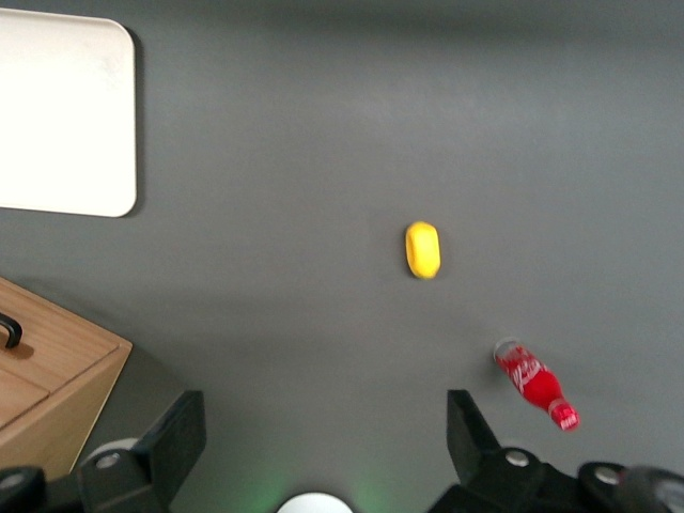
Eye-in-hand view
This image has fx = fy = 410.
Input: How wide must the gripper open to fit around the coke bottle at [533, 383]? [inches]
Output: Maybe 2.0in.
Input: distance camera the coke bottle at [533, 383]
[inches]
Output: Close to 21.0in.
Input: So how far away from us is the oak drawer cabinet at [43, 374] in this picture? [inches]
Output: 19.6in or so.
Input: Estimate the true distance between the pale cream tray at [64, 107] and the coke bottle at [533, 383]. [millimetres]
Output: Roughly 746mm.
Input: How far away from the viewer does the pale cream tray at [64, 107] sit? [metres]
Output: Approximately 0.576m.
